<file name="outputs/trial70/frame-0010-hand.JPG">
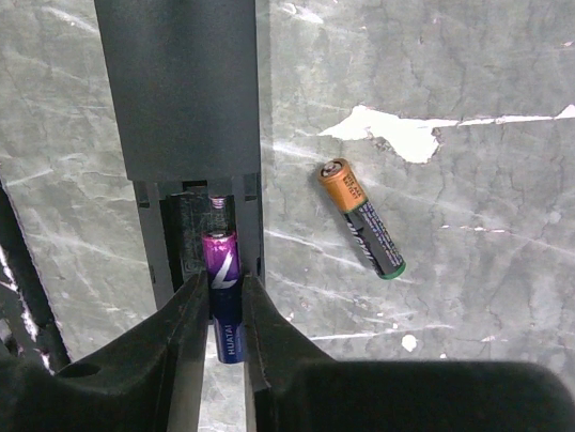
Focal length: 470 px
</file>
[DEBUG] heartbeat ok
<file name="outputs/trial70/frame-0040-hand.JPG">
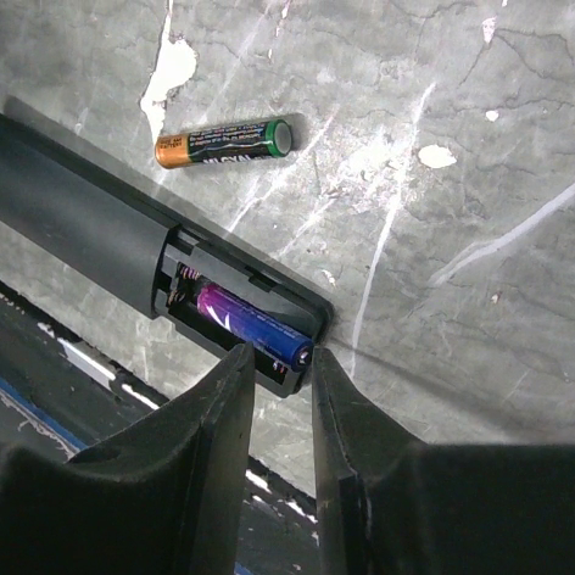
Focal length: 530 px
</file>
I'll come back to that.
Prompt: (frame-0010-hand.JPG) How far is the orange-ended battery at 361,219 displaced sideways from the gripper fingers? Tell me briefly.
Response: Around 4.1cm right.

